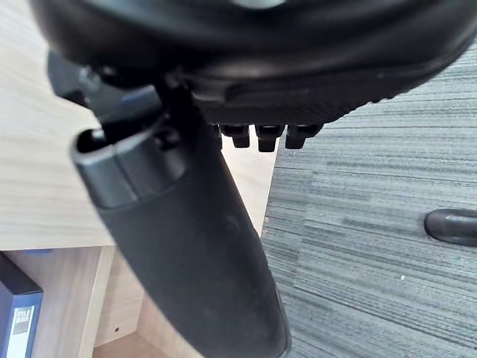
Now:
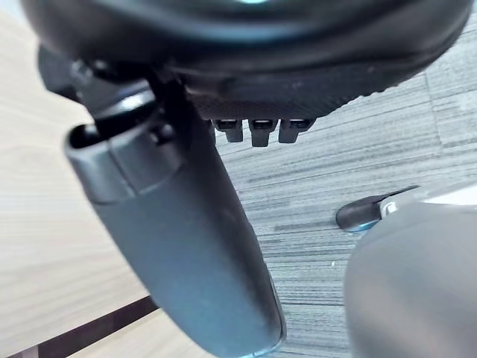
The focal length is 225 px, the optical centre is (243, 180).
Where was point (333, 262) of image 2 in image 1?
[403, 276]
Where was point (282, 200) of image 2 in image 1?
[362, 193]
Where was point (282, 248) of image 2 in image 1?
[345, 244]
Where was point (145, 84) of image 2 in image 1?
moved
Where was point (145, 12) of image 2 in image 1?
moved
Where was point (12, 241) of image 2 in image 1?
hidden
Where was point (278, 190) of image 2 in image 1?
[360, 181]
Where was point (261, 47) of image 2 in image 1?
on the gripper
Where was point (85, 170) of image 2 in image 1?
on the gripper
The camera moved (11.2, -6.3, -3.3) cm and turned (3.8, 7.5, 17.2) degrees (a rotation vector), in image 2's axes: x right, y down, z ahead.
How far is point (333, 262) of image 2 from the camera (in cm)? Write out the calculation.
Same point in image 1: (403, 276)
Lens distortion: small
Corrected for the turn = (403, 276) rotated by (-3.8, -7.5, -17.2) degrees = (387, 240)
Parallax in x = 387 − 333 = 54 px
Pixels from centre = 387 − 243 = 144 px
Depth = (focal length × move right − pixels from centre × move ahead) / parallax = (225 × 11.2 − 144 × (-3.3)) / 54 = (2520 − (-475.2)) / 54 = 2995.2 / 54 = 55.5 cm
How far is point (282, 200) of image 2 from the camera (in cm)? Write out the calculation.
Same point in image 1: (362, 193)
Lens distortion: small
Corrected for the turn = (362, 193) rotated by (-3.8, -7.5, -17.2) degrees = (328, 177)
Parallax in x = 328 − 282 = 46 px
Pixels from centre = 328 − 243 = 85 px
Depth = (focal length × move right − pixels from centre × move ahead) / parallax = (225 × 11.2 − 85 × (-3.3)) / 46 = (2520 − (-280.5)) / 46 = 2800.5 / 46 = 60.9 cm
